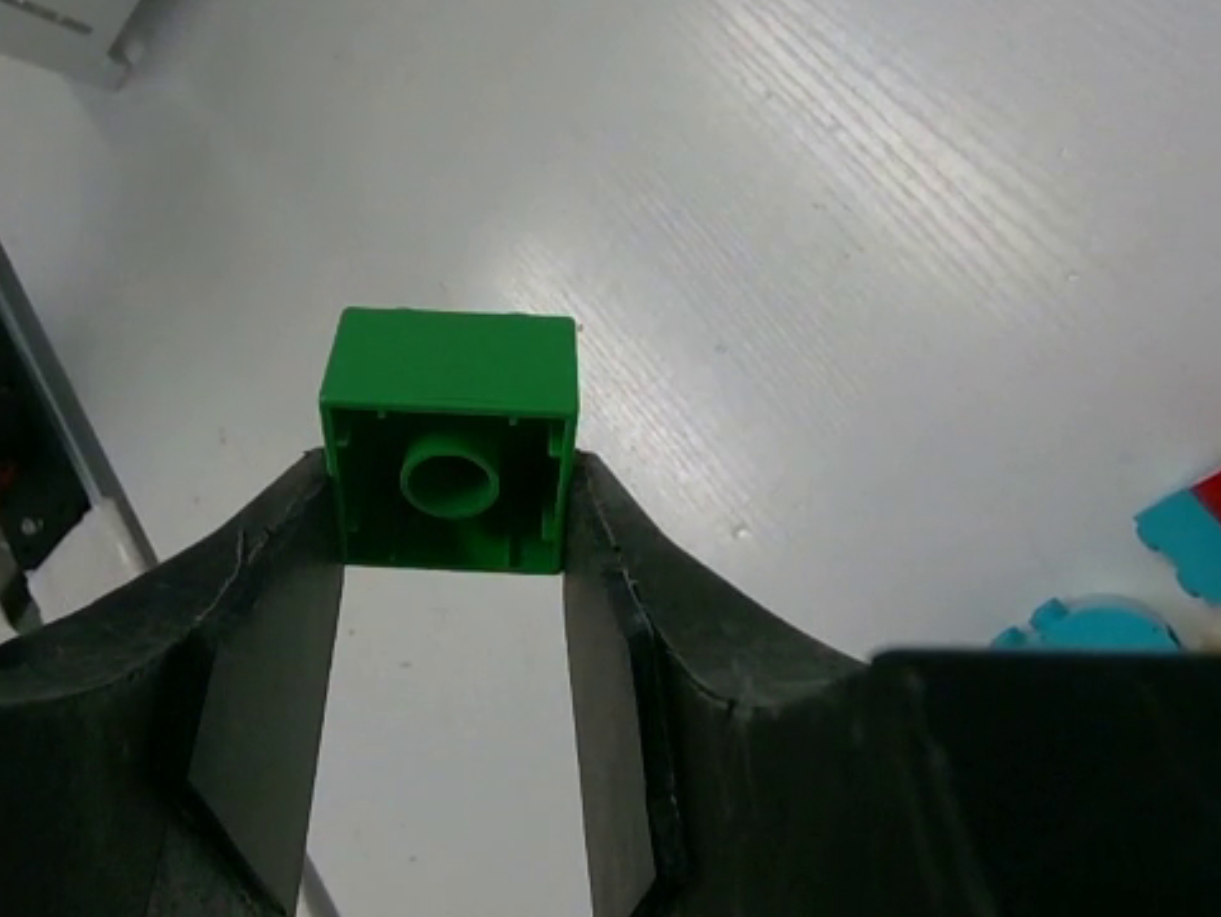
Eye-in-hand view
The green brick — how wide is it in reality in inches? Number only. Answer: 1.3
